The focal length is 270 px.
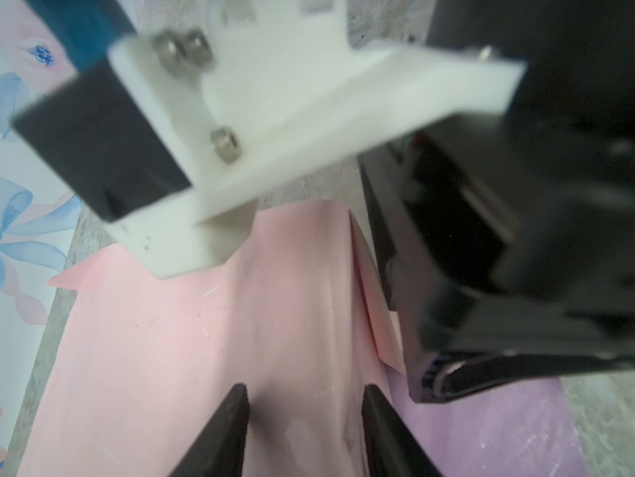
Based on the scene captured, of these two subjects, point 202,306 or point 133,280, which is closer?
point 202,306

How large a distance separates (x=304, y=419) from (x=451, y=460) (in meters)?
0.088

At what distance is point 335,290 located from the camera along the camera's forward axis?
0.304 ft

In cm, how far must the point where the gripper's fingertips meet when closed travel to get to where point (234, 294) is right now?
4.7

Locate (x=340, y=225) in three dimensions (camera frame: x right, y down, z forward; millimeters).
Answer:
(8, -4, 100)

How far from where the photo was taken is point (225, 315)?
0.363ft

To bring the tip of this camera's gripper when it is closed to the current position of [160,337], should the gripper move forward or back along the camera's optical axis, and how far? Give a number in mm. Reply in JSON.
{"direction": "forward", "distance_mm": 30}

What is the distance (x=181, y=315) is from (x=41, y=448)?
0.111 m

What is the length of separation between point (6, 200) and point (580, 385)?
58.7cm

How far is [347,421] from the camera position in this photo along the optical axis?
0.263 ft

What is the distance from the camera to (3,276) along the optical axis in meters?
0.337

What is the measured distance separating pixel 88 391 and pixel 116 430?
31 millimetres

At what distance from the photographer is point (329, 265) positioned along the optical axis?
96 millimetres

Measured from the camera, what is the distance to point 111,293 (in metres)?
0.143

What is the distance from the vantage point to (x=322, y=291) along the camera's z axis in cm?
9.4

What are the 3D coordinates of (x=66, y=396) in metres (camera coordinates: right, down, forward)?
(-0.136, 0.080, 0.137)

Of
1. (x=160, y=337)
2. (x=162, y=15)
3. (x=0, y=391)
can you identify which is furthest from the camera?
(x=162, y=15)

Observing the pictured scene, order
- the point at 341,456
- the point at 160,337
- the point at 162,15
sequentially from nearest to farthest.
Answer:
the point at 341,456, the point at 160,337, the point at 162,15

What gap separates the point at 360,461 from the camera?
3.14 inches

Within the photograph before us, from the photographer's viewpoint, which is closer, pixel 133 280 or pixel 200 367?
pixel 200 367

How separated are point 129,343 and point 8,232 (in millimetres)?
393

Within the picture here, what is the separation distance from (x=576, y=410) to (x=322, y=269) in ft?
0.388

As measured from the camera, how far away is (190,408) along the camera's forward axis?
10.5cm

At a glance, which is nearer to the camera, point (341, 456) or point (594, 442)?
point (341, 456)

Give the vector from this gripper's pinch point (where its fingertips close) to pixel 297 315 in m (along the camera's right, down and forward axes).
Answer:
(-0.003, -0.027, 0.002)

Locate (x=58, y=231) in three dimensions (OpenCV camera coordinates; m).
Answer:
(-0.391, -0.010, 0.388)

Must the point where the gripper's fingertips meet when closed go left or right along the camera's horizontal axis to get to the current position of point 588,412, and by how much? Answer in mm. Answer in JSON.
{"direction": "right", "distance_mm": 113}
